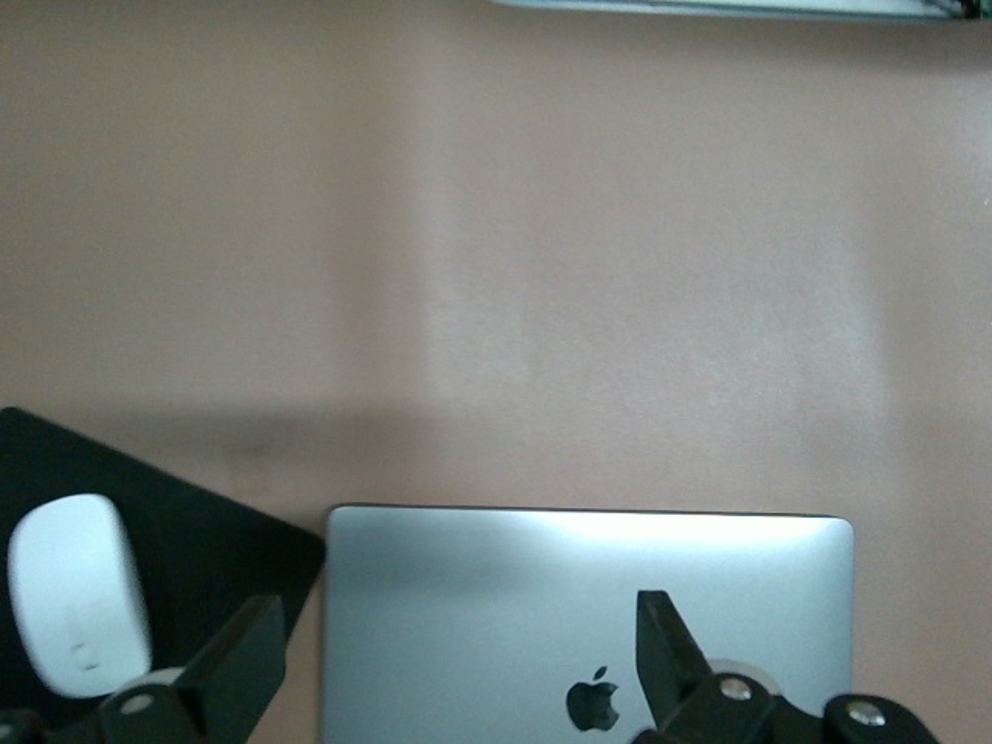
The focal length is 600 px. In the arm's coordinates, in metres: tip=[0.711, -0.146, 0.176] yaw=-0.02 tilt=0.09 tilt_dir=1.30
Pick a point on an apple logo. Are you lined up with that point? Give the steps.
Apple logo: at (586, 701)
Where the gripper would land: (477, 485)
Error right in the picture ~ 0.060 m
Error up in the picture ~ -0.124 m
Picture right, in the arm's axes = (cos(yaw), sin(yaw)) = (cos(-0.02), sin(-0.02)) = (1.000, -0.020)
Picture up, in the arm's axes = (-sin(yaw), cos(yaw)) = (0.020, 1.000)
Move = error right * picture right + error up * picture up = 0.060 * (1.000, -0.020) + (-0.124) * (0.020, 1.000) = (0.058, -0.125) m
New position = tip + move = (0.711, -0.146) + (0.058, -0.125) = (0.769, -0.271) m
Distance to move = sqrt(0.058**2 + (-0.125)**2) = 0.138 m
Lined up (within 0.02 m)? 0.138 >= 0.02, so no
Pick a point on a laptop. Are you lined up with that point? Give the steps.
Laptop: at (467, 619)
Where the gripper would land: (477, 485)
Error right in the picture ~ -0.007 m
Error up in the picture ~ -0.074 m
Picture right, in the arm's axes = (cos(yaw), sin(yaw)) = (cos(-0.02), sin(-0.02)) = (1.000, -0.020)
Picture up, in the arm's axes = (-sin(yaw), cos(yaw)) = (0.020, 1.000)
Move = error right * picture right + error up * picture up = -0.007 * (1.000, -0.020) + (-0.074) * (0.020, 1.000) = (-0.008, -0.074) m
New position = tip + move = (0.711, -0.146) + (-0.008, -0.074) = (0.703, -0.220) m
Distance to move = sqrt((-0.008)**2 + (-0.074)**2) = 0.074 m
Lined up (within 0.02 m)? 0.074 >= 0.02, so no
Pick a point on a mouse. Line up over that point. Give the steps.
Mouse: at (78, 600)
Where the gripper would land: (477, 485)
Error right in the picture ~ -0.216 m
Error up in the picture ~ -0.053 m
Picture right, in the arm's axes = (cos(yaw), sin(yaw)) = (cos(-0.02), sin(-0.02)) = (1.000, -0.020)
Picture up, in the arm's axes = (-sin(yaw), cos(yaw)) = (0.020, 1.000)
Move = error right * picture right + error up * picture up = -0.216 * (1.000, -0.020) + (-0.053) * (0.020, 1.000) = (-0.217, -0.049) m
New position = tip + move = (0.711, -0.146) + (-0.217, -0.049) = (0.494, -0.195) m
Distance to move = sqrt((-0.217)**2 + (-0.049)**2) = 0.222 m
Lined up before moving (within 0.02 m)? 0.222 >= 0.02, so no
